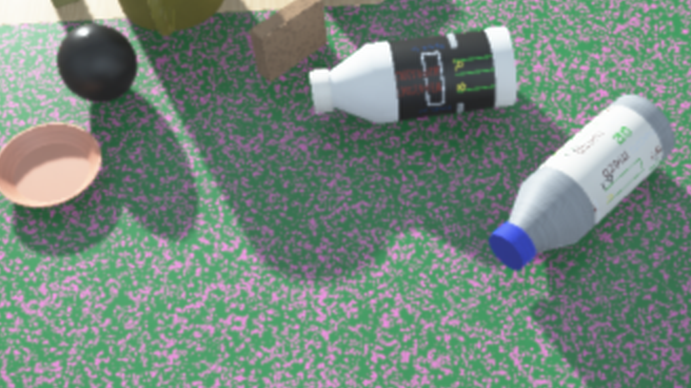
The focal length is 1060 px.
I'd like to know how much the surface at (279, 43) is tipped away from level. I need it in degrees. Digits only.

89

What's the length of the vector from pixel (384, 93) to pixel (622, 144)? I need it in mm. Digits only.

170

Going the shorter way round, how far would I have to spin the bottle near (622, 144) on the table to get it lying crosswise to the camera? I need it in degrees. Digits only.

44

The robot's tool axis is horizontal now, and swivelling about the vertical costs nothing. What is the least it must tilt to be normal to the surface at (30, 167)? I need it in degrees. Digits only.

89

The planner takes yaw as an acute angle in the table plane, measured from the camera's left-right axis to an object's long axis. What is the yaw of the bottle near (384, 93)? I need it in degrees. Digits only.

7

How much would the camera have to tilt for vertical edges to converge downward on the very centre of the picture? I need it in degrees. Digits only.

37

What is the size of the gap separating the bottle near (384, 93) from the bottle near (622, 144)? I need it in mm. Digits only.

57

